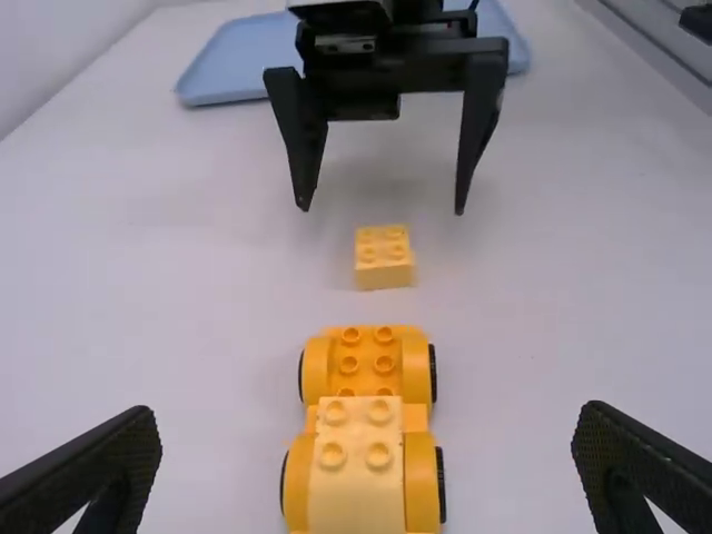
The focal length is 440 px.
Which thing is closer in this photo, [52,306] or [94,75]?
[52,306]

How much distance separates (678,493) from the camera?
65mm

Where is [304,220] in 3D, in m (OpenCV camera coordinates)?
(-0.044, -0.036, 0.309)

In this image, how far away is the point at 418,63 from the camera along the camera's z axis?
0.232m

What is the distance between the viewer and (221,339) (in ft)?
0.797

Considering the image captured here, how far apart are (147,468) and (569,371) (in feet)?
0.609

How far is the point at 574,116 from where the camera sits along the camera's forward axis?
370 mm

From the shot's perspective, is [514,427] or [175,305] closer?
[514,427]

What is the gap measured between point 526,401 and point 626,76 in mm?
369

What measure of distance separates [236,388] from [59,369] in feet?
0.353

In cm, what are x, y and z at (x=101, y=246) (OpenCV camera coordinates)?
(-19.2, -1.8, 31.4)

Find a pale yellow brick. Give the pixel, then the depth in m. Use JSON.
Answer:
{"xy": [356, 467], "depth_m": 0.149}

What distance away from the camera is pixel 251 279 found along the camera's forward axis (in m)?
0.273

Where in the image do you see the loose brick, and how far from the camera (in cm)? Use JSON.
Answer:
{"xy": [383, 258], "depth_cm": 24.8}

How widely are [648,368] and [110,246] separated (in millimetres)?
343

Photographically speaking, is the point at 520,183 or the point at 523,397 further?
the point at 520,183

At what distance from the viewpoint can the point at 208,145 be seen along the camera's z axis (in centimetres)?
40.1

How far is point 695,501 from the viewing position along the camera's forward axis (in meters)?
0.062

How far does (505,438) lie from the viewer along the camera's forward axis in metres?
0.189
